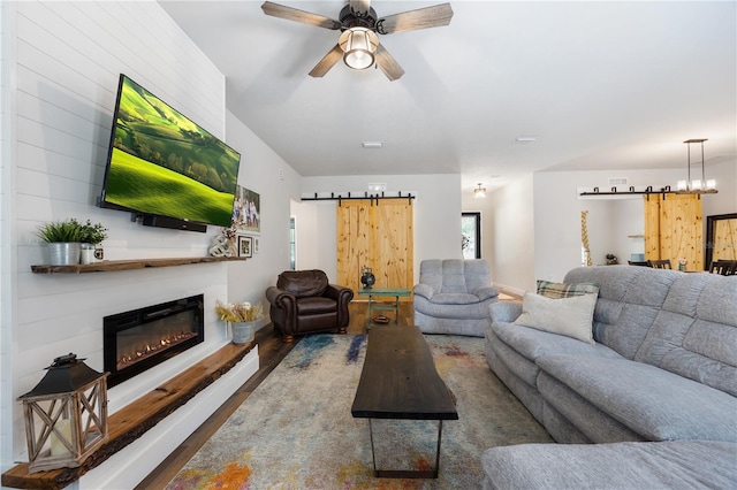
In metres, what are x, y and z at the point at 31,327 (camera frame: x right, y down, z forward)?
(-1.39, 0.34, 1.27)

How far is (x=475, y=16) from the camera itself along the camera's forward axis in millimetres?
2078

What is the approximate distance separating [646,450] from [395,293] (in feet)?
11.2

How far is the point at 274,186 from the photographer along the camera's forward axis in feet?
16.4

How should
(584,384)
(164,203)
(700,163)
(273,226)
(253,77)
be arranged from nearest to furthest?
(584,384)
(164,203)
(253,77)
(273,226)
(700,163)

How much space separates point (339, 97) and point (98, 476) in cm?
323

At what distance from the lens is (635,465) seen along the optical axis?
98 cm

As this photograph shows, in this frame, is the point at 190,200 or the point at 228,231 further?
the point at 228,231

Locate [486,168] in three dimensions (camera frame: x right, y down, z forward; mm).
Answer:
(2370, -1538, 6152)

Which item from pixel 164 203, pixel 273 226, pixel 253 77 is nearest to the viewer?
pixel 164 203

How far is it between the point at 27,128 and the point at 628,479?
253 centimetres

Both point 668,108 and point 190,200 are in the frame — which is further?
point 668,108

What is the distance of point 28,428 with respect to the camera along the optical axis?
3.76ft

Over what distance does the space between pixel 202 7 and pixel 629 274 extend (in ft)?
11.5

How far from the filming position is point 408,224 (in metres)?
6.51

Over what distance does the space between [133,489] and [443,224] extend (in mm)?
6025

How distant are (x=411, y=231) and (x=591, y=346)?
453cm

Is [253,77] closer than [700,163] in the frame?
Yes

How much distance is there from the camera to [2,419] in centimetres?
120

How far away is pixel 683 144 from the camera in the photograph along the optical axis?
4.74 m

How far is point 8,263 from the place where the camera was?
3.97 feet

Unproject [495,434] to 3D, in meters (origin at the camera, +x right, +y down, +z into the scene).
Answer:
(0.80, 1.19, 1.92)

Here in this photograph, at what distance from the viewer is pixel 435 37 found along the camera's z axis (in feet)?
7.49
